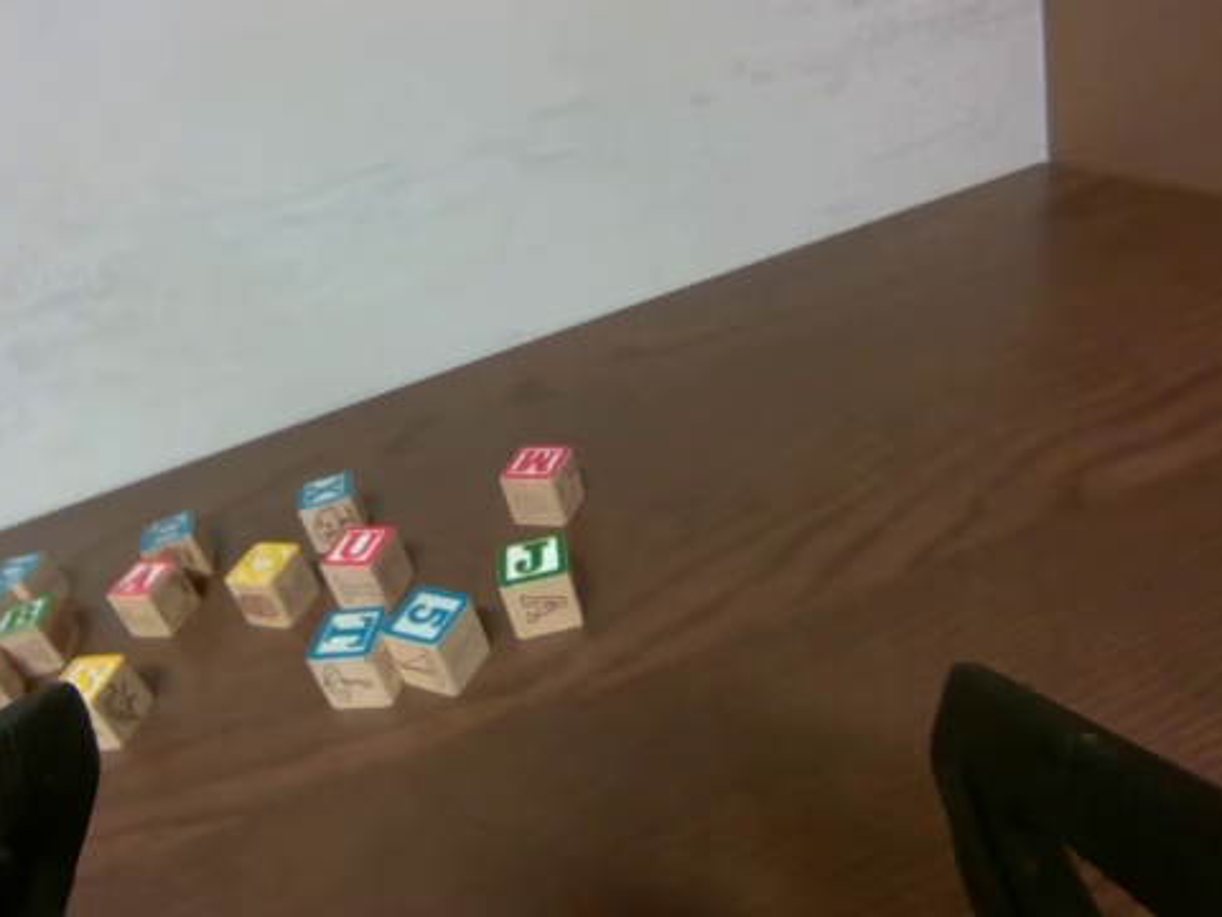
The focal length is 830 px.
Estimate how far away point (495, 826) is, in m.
0.283
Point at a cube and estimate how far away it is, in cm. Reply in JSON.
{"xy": [350, 661], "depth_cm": 33.5}
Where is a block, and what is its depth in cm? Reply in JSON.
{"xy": [436, 638], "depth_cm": 32.7}
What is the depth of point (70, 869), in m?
0.086
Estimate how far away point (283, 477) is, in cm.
55.4
